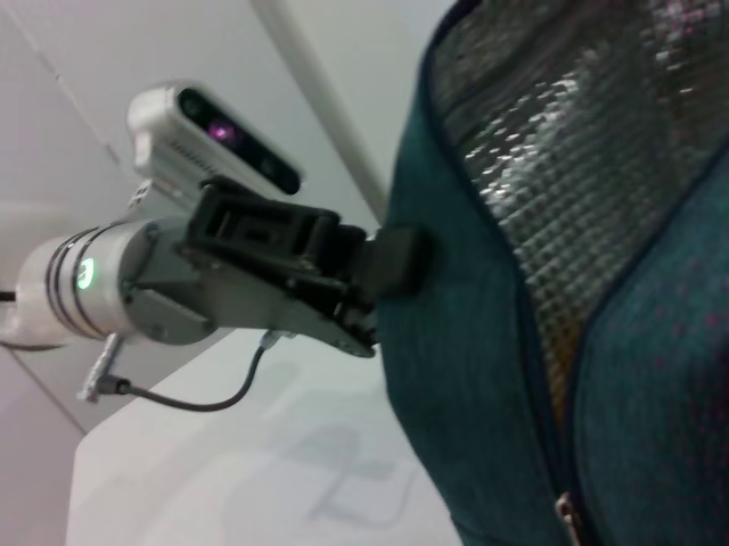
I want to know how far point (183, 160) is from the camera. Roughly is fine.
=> 290 mm
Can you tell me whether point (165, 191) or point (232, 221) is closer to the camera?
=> point (232, 221)
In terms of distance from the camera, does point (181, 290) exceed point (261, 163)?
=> no
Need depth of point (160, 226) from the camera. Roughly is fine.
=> 242 mm
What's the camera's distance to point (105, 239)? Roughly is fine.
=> 257 mm
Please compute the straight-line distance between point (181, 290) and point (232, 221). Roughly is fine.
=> 63 mm
